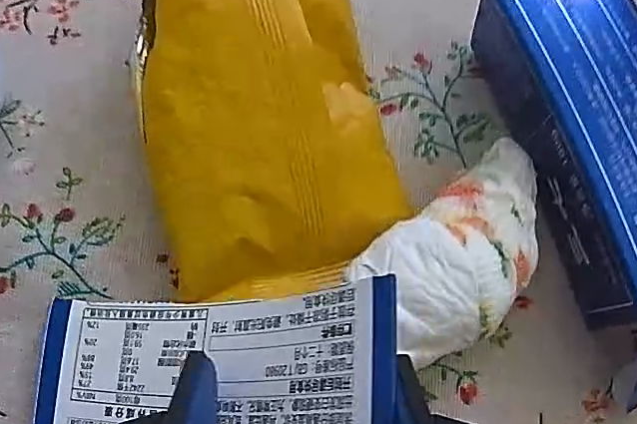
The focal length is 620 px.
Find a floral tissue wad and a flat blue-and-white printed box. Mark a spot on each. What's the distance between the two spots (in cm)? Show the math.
Floral tissue wad: pixel (461, 259), depth ≈ 15.3 cm
Flat blue-and-white printed box: pixel (262, 400), depth ≈ 11.5 cm
Difference in the image plane ≈ 5.4 cm
Depth difference = 15.3 - 11.5 = 3.8 cm
Distance = √(difference in the image plane² + depth difference²) = √(5.4² + 3.8²) = 6.6 cm
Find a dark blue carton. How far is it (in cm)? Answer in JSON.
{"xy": [621, 162], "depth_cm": 15.6}
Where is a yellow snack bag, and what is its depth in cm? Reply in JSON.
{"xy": [262, 92], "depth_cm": 15.8}
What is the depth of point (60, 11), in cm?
19.9
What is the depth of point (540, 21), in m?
0.166
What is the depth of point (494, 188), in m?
0.164
